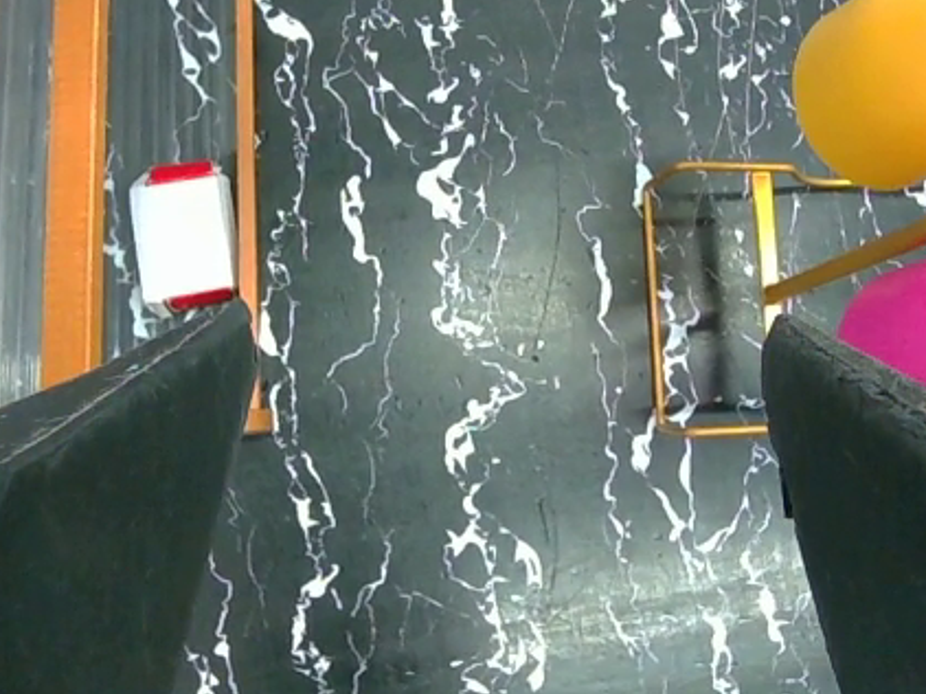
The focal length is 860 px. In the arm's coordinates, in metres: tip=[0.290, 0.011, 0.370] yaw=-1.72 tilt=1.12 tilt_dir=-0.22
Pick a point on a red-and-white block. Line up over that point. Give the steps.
Red-and-white block: at (181, 203)
Where the gripper would land: (416, 403)
Error right in the picture: about -0.135 m
Error up in the picture: about 0.106 m
Picture right, in the arm's axes = (cos(yaw), sin(yaw)) = (cos(-1.72), sin(-1.72)) = (-0.149, -0.989)
Picture up, in the arm's axes = (-sin(yaw), cos(yaw)) = (0.989, -0.149)
Move = error right * picture right + error up * picture up = -0.135 * (-0.149, -0.989) + 0.106 * (0.989, -0.149) = (0.125, 0.118) m
Goal = tip + move = (0.290, 0.011) + (0.125, 0.118) = (0.415, 0.129) m
Length of the move = sqrt(0.125^2 + 0.118^2) = 0.172 m
Lined up before the move (within 0.02 m)? 0.172 >= 0.02, so no
